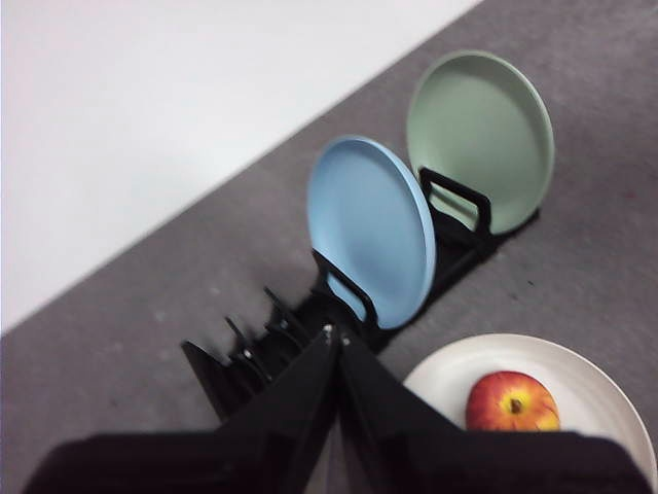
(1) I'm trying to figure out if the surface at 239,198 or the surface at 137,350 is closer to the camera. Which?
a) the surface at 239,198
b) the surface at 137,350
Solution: b)
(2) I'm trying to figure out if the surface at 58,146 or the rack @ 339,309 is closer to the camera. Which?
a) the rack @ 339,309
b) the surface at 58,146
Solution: a)
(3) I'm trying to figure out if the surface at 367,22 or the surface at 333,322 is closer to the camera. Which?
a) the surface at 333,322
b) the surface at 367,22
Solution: a)
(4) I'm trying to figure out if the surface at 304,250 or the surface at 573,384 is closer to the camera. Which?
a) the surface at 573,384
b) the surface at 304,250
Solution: a)
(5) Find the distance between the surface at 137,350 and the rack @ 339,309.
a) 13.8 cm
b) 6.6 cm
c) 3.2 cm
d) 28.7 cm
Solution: d)
